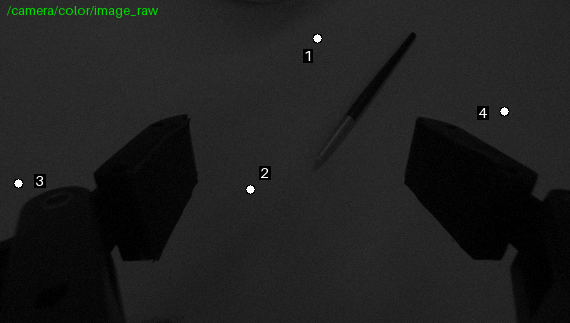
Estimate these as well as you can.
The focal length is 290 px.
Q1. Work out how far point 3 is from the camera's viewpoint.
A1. Approximately 15.2 cm.

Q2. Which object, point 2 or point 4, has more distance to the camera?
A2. Point 4 is more distant.

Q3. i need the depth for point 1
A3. Somewhere near 22.2 cm.

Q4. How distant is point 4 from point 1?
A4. 14.2 cm or so.

